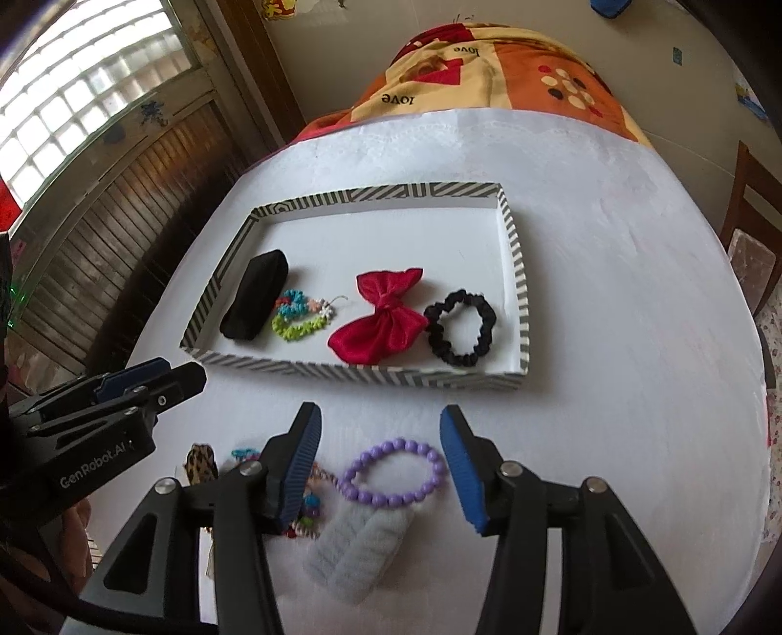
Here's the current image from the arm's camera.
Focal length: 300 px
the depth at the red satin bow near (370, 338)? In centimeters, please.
24.0cm
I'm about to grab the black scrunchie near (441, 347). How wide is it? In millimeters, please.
58mm
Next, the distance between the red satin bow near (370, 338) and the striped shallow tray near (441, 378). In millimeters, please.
67mm
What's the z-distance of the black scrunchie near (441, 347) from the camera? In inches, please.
9.2in
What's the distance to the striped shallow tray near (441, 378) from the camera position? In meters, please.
0.204m
